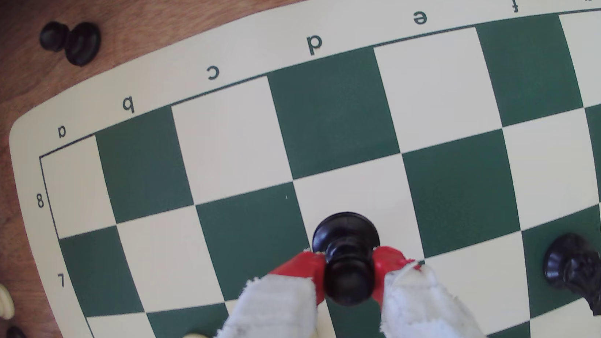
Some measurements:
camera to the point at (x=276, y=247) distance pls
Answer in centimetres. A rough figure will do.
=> 16
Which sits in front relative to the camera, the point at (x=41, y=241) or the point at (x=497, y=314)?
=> point at (x=497, y=314)
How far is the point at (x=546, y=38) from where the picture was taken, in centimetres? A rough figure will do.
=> 14
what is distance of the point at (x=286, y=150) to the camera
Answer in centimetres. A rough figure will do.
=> 16
